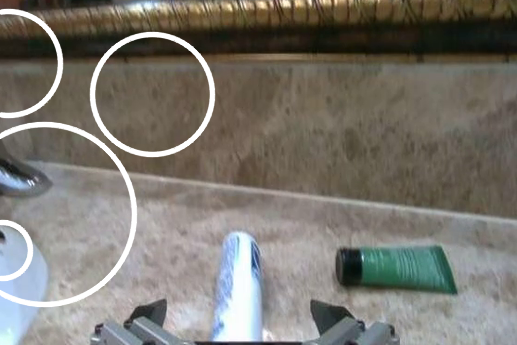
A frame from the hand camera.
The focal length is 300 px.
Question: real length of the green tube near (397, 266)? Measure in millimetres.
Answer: 103 mm, roughly.

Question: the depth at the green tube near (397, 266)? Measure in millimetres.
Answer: The camera is 265 mm from the green tube near (397, 266).

